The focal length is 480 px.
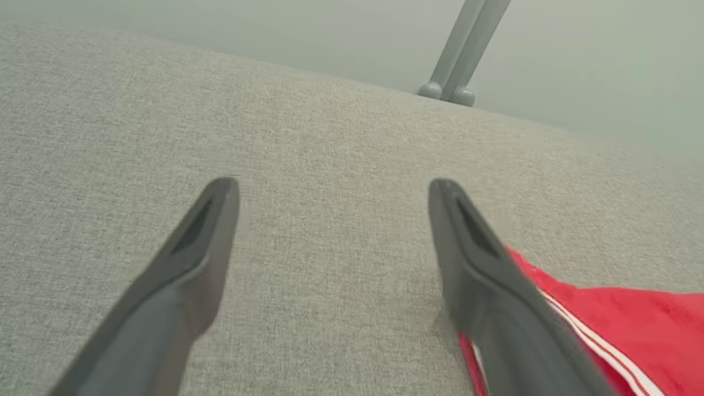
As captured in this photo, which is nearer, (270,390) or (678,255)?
(270,390)

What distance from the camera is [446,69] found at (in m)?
0.777

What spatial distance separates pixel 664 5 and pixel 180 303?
865 mm

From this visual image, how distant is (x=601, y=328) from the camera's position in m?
0.281

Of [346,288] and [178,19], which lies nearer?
[346,288]

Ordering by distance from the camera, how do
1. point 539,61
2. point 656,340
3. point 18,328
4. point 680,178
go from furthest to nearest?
point 539,61 → point 680,178 → point 656,340 → point 18,328

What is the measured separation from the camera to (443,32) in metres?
0.739

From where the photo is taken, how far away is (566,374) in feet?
0.233

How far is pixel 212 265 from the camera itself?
0.089 meters

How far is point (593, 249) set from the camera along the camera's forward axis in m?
0.341

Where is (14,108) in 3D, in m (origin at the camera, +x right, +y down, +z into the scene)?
(-0.207, -0.055, 0.273)

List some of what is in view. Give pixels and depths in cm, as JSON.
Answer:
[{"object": "garment", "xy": [669, 359], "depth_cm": 27.7}]

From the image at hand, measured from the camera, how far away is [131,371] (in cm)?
6.7

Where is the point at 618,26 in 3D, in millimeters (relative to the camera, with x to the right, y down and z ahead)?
(409, -264, 735)

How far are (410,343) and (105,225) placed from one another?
0.163 m

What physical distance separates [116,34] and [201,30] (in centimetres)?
32.0

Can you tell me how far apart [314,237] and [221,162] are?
77 mm

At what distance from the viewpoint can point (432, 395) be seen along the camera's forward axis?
8.89 inches
